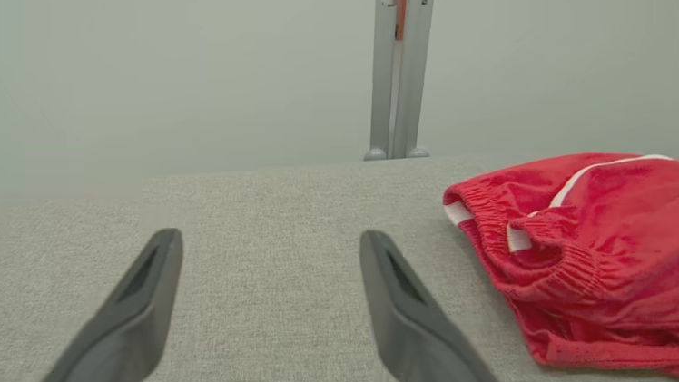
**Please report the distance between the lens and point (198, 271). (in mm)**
Approx. 290 mm.

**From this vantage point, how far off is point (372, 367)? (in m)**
Approx. 0.229 m.

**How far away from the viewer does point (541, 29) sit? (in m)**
Approx. 0.726 m.

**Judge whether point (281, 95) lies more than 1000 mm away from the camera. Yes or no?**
No.

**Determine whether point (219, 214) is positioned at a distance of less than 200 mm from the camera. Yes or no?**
No.

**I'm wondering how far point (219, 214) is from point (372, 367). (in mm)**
Approx. 188 mm.

